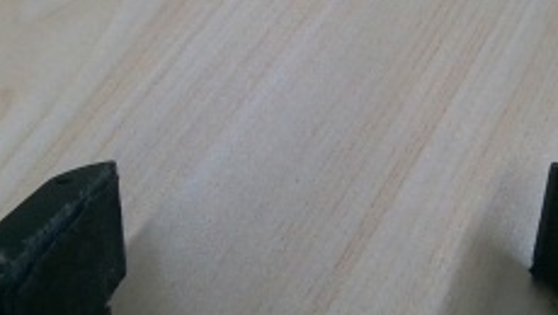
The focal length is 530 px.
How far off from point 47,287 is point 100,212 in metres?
0.017

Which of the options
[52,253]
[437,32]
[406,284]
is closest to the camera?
[52,253]

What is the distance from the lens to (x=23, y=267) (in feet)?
0.204

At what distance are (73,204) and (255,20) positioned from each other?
77 millimetres

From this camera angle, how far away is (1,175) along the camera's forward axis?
11.4cm

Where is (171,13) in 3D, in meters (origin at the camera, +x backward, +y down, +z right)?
(-0.136, -0.037, -0.028)

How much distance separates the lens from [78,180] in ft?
0.268

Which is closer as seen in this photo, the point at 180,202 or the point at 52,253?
the point at 52,253

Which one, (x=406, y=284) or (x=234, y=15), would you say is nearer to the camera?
(x=406, y=284)

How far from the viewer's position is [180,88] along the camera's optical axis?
125 mm

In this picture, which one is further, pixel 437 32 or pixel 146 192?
pixel 437 32

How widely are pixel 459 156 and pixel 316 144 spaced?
0.032 metres

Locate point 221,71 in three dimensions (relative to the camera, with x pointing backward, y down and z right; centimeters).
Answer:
(-12.7, -2.1, -1.4)

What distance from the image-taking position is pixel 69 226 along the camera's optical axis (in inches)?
2.84

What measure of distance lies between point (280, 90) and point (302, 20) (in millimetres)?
22

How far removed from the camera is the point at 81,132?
120 millimetres

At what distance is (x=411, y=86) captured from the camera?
0.125 meters

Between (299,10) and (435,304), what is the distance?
3.11 inches

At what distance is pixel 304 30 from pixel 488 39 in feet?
0.152

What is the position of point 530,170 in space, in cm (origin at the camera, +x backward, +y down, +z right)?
(-11.4, 0.3, 5.5)

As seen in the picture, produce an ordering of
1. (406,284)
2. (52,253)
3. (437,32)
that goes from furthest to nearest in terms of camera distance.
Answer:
(437,32)
(406,284)
(52,253)

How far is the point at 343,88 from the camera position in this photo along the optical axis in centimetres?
12.5

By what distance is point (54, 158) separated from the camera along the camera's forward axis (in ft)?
0.382
